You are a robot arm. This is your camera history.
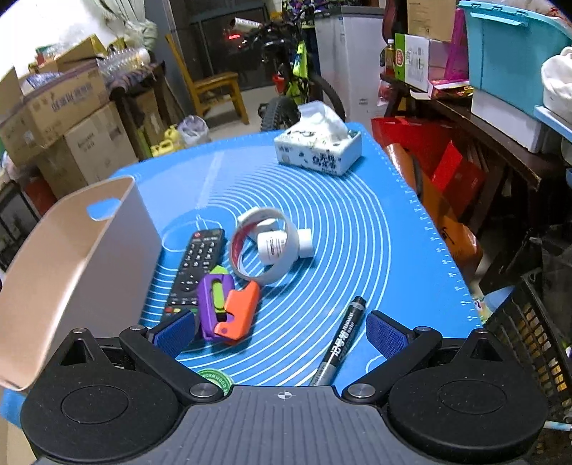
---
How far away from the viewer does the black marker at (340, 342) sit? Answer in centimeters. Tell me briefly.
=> The camera is 22.4 centimeters from the black marker at (340, 342).
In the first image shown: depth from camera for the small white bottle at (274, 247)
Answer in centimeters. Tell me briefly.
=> 29.2 centimeters.
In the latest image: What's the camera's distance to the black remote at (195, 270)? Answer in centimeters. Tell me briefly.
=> 30.2 centimeters or so.
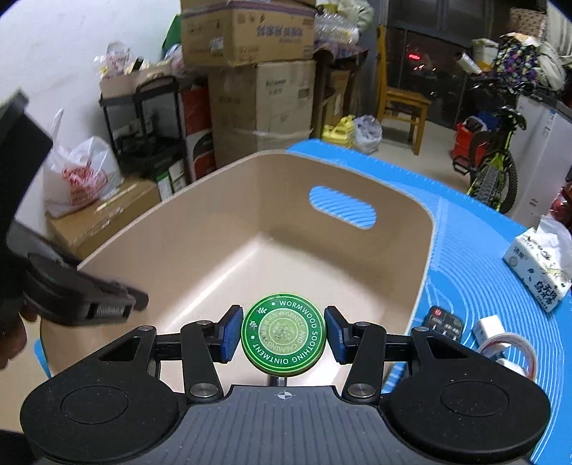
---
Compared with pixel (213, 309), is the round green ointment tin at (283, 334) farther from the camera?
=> no
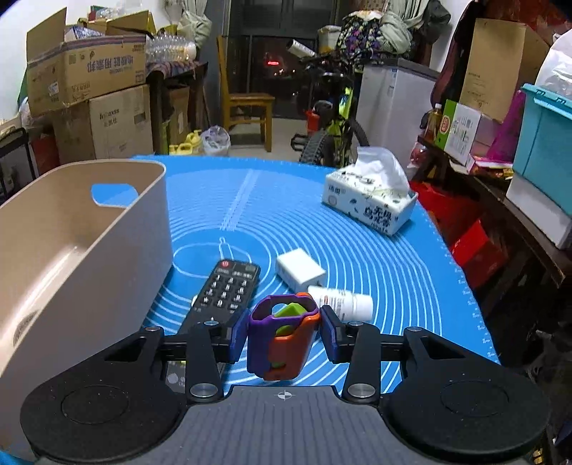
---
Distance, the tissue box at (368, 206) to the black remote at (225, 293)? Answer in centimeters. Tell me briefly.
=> Around 24.6 centimeters, point to point.
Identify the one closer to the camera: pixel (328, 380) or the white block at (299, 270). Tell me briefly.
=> The closer one is pixel (328, 380).
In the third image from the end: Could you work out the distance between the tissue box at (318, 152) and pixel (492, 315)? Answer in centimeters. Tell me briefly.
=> Around 59.6 centimeters.
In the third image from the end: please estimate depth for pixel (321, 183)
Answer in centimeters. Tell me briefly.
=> The depth is 41.7 centimeters.
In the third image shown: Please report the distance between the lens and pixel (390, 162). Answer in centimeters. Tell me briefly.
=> 37.8 centimeters.
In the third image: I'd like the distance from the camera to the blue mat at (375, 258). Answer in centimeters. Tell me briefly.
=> 33.7 centimeters or so.
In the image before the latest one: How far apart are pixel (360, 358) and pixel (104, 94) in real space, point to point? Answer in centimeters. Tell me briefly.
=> I'd say 116.6 centimeters.
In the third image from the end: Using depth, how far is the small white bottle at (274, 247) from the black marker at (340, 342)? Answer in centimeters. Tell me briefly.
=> Straight line: 12.4 centimeters.
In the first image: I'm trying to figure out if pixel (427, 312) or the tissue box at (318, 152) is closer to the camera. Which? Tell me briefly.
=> That's pixel (427, 312).
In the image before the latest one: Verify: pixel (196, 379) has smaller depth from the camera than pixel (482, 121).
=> yes
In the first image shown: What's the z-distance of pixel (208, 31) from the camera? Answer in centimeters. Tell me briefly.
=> It's about 210.3 centimeters away.
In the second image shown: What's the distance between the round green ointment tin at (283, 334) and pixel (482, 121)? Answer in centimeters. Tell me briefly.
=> Around 224.3 centimeters, point to point.
